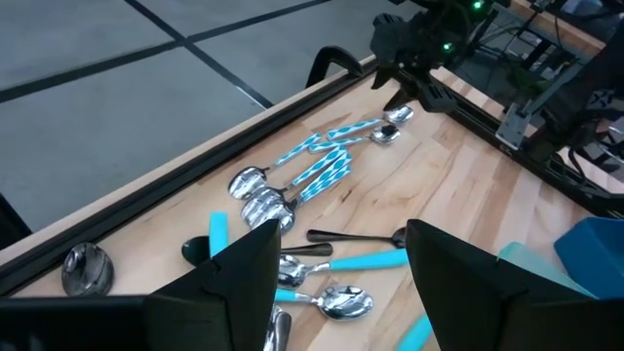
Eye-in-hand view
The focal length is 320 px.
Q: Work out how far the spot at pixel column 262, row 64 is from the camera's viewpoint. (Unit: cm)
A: roughly 203.8 cm
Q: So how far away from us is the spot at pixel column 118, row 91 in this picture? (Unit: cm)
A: roughly 155.4 cm
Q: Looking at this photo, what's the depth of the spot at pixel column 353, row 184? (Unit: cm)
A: roughly 46.6 cm
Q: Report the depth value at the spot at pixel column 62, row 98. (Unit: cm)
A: roughly 143.5 cm
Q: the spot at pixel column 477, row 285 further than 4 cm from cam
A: yes
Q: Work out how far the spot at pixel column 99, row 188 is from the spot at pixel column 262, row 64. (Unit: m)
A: roughly 1.228 m
